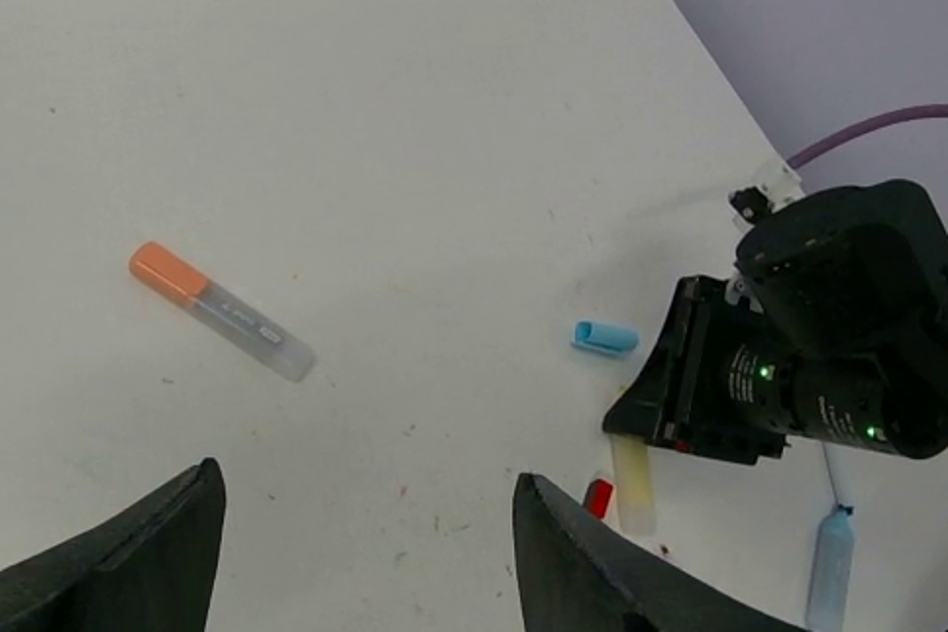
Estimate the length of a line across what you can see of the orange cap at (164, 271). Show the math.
True size ~ 4.1 cm
Edges: (136, 253), (197, 293)
Size in the image = sqrt((197 - 136)**2 + (293 - 253)**2) = 73 px
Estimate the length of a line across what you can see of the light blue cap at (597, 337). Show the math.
True size ~ 4.2 cm
Edges: (576, 333), (636, 345)
Size in the image = sqrt((636 - 576)**2 + (345 - 333)**2) = 61 px
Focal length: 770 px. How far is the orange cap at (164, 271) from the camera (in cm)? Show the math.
Distance = focal length * true size / size in the image = 770 * 4.1 / 73 = 43.2 cm
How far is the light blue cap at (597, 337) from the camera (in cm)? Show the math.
Distance = focal length * true size / size in the image = 770 * 4.2 / 61 = 53.0 cm
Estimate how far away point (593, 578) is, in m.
0.093
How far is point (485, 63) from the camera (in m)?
0.625
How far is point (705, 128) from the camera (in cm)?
69.3
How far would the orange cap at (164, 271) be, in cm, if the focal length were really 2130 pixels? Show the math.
Distance = focal length * true size / size in the image = 2130 * 4.1 / 73 = 119.6 cm
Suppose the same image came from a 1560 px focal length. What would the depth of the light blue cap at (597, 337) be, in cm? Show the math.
Distance = focal length * true size / size in the image = 1560 * 4.2 / 61 = 107.4 cm
